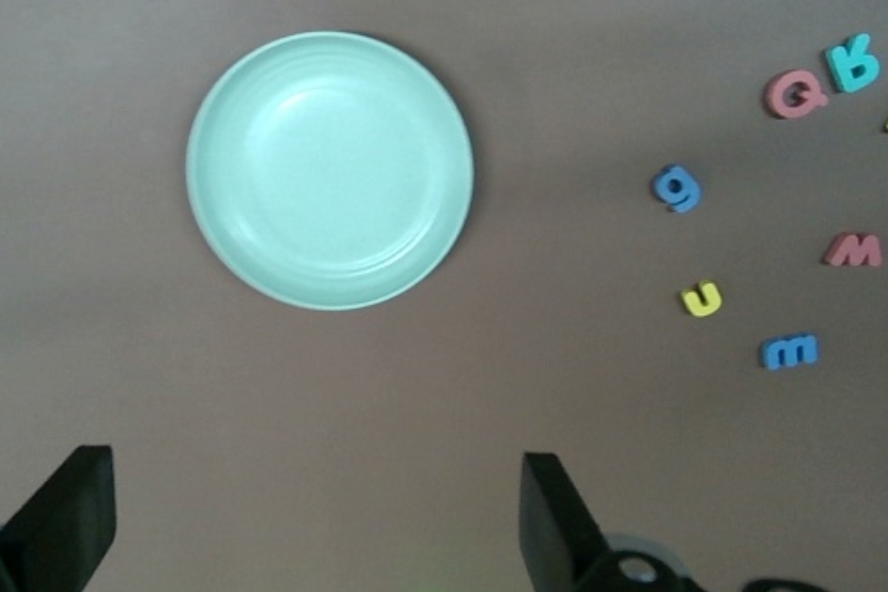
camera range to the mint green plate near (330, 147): 502 millimetres
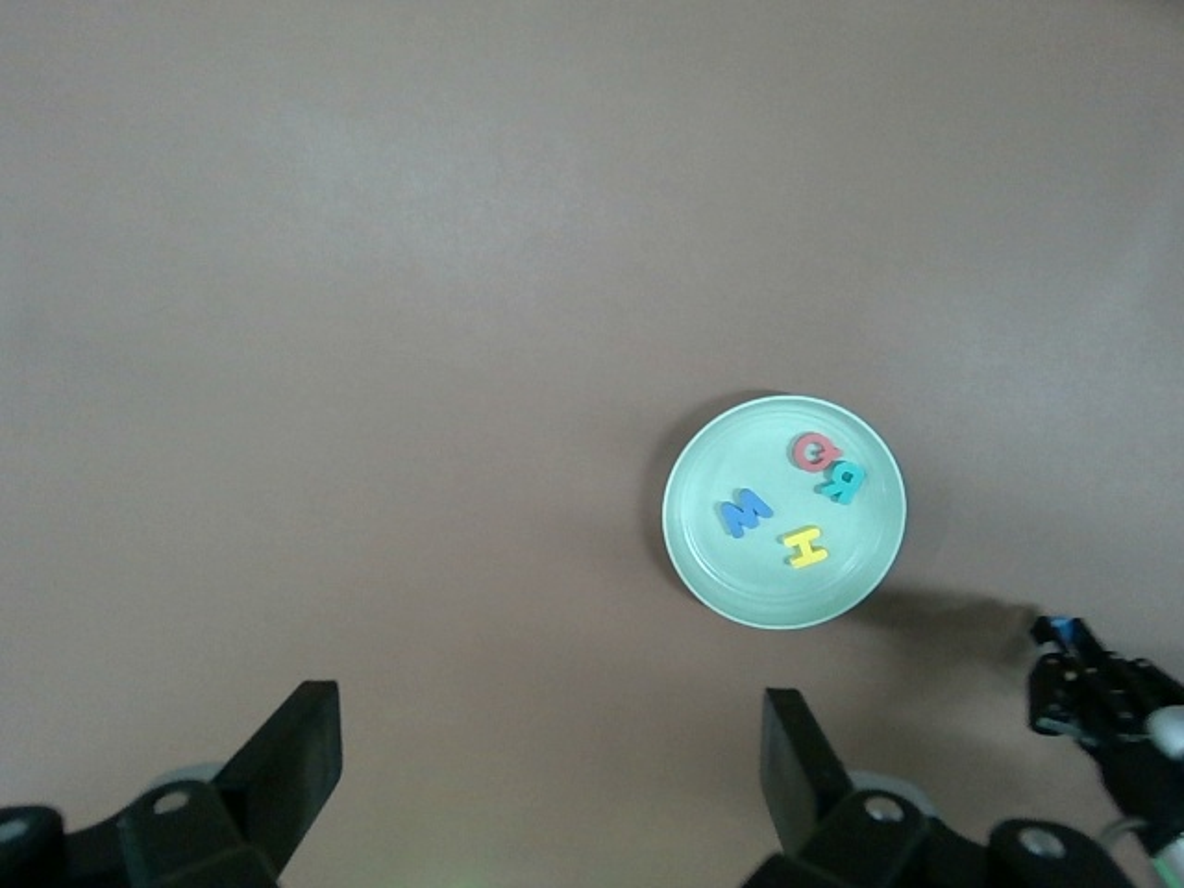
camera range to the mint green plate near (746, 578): 622 millimetres
